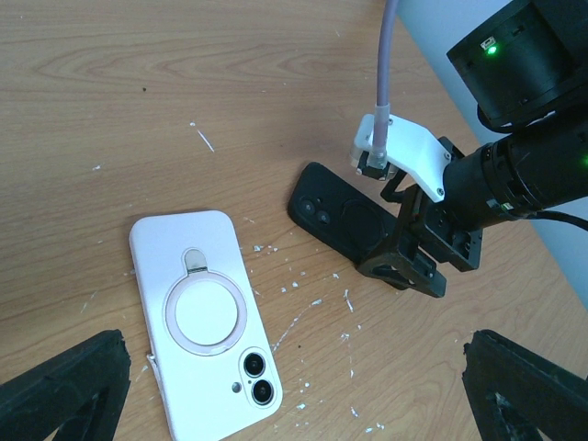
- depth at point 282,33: 17in
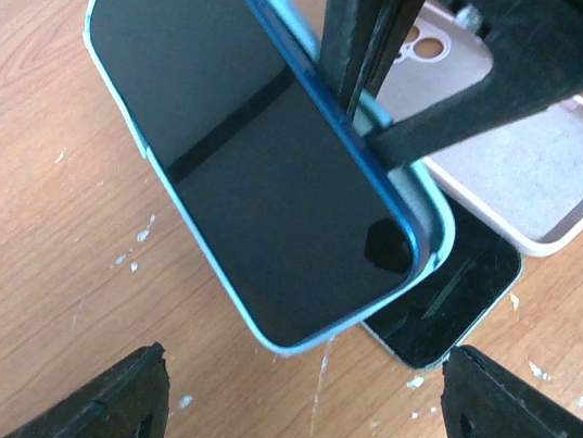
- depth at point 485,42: 3in
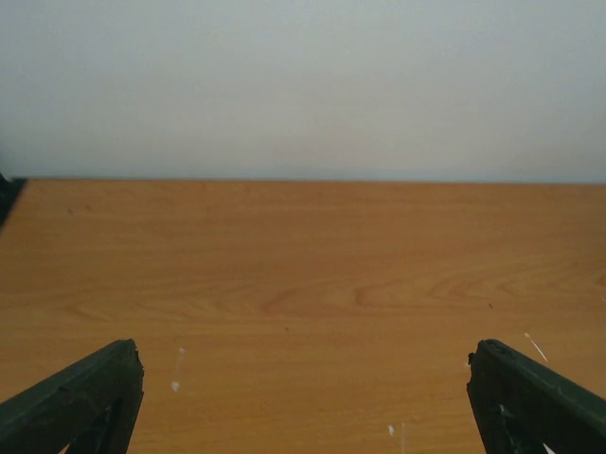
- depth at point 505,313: 17in
